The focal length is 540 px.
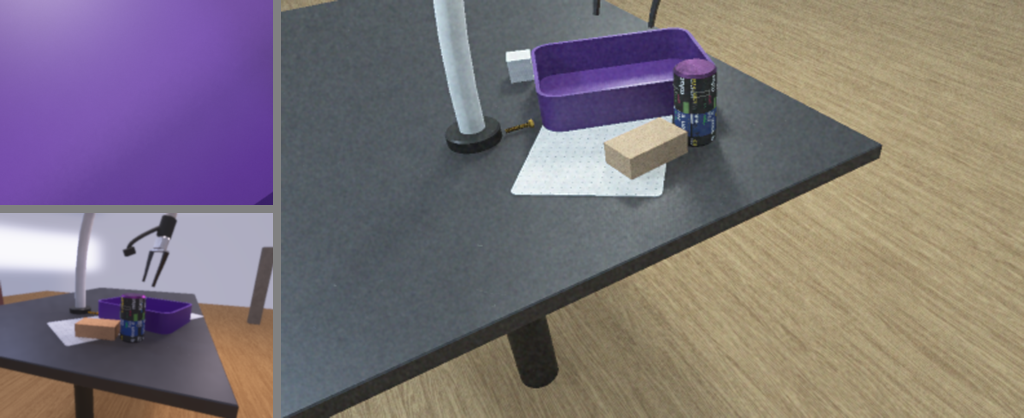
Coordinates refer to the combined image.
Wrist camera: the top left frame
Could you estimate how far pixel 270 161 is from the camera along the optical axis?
265 mm

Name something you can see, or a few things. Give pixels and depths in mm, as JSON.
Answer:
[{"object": "bin", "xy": [78, 133], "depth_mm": 242}]

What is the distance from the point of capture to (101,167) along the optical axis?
25.0cm

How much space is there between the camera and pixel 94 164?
9.79 inches

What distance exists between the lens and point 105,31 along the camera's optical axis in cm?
23.0

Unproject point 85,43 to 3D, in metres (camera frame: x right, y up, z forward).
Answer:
(-0.022, 0.025, 0.230)

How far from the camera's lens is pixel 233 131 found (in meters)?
0.256

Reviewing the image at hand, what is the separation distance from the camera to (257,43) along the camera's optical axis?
0.799 ft

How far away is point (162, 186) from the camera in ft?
0.849

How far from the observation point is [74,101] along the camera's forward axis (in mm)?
237

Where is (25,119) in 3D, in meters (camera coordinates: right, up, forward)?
(-0.049, -0.007, 0.236)
